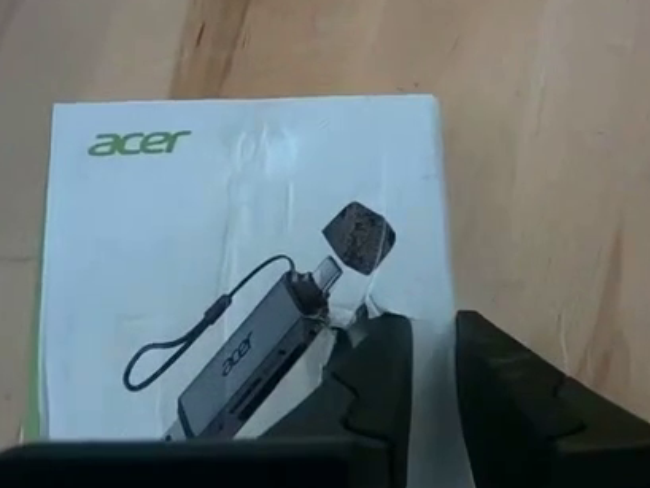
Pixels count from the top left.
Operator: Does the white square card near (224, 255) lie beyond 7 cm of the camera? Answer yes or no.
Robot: Yes.
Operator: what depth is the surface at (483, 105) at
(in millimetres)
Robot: 129 mm.
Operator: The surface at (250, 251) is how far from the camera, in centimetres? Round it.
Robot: 11 cm.
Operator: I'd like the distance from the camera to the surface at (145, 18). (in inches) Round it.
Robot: 5 in.
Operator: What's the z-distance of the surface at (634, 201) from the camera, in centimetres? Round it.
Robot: 12 cm.
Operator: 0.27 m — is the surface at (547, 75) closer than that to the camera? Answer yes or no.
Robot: Yes.
